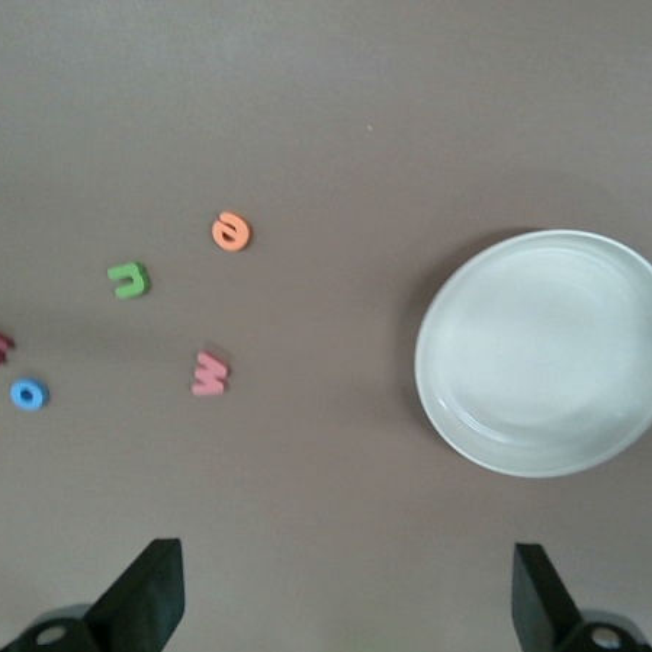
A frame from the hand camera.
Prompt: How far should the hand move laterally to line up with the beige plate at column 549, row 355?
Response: The off-center distance of the beige plate at column 549, row 355 from the gripper centerline is 5.4 inches to the right.

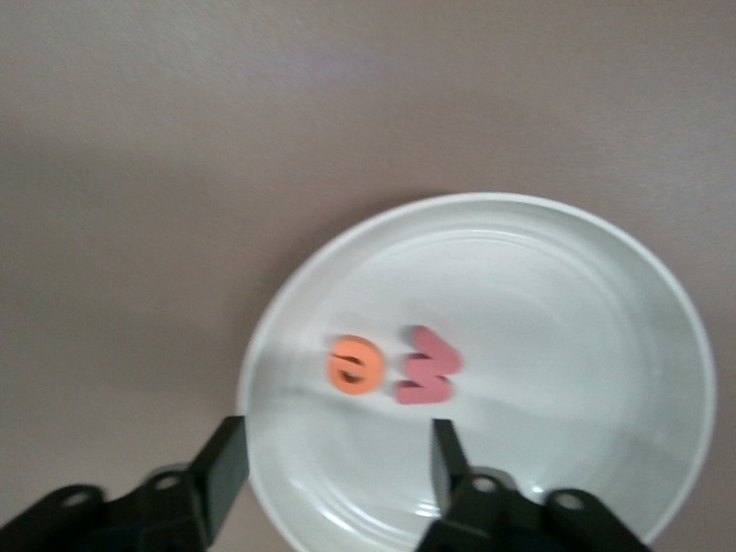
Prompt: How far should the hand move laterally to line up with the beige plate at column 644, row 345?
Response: The off-center distance of the beige plate at column 644, row 345 from the gripper centerline is 5.1 inches to the right.

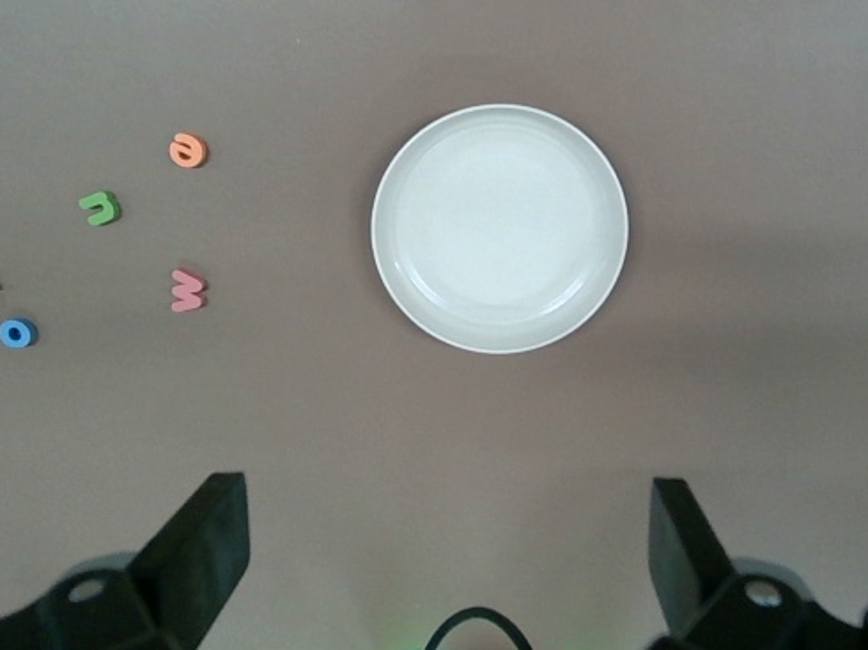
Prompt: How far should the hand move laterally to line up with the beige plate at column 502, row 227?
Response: The off-center distance of the beige plate at column 502, row 227 from the gripper centerline is 0.6 inches to the right.

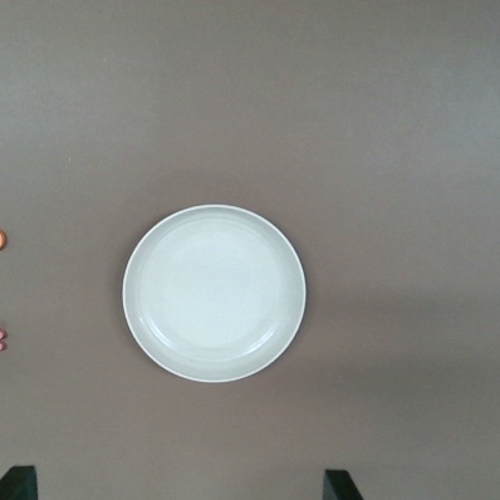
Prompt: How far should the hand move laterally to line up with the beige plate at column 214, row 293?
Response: The off-center distance of the beige plate at column 214, row 293 from the gripper centerline is 0.5 inches to the right.

